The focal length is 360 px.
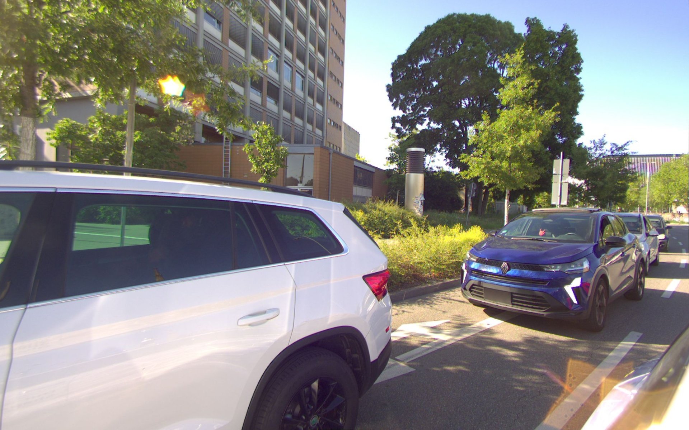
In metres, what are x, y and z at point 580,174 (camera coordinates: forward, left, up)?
(19.05, -12.88, 1.87)

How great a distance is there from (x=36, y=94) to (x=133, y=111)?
2.94ft

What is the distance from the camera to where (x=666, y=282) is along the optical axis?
7.79 meters

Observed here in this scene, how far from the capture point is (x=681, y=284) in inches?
302

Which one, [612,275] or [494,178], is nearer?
[612,275]

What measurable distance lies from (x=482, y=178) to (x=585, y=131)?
2413cm

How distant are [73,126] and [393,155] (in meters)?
18.3

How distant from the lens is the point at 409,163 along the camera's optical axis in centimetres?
1830

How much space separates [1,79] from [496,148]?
10740 mm

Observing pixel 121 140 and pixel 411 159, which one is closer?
pixel 411 159

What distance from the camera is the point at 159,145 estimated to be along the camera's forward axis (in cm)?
2022

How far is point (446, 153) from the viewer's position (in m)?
34.3

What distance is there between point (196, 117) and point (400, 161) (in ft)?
60.9

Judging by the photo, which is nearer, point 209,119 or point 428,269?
point 209,119

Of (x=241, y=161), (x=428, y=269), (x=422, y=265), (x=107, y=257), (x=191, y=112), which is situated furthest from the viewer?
(x=241, y=161)

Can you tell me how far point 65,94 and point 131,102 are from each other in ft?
2.11

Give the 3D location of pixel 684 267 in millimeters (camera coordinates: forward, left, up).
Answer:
(10261, -9925, -1574)

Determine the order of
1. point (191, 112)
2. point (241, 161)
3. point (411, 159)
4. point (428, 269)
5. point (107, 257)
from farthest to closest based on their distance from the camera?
point (241, 161), point (411, 159), point (428, 269), point (191, 112), point (107, 257)

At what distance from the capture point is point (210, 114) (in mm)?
4456

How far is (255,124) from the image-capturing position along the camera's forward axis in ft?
16.3

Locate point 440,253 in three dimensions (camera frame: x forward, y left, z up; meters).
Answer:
(7.68, -2.16, -0.88)

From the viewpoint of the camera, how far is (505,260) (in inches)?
191

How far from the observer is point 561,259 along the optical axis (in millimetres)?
4430
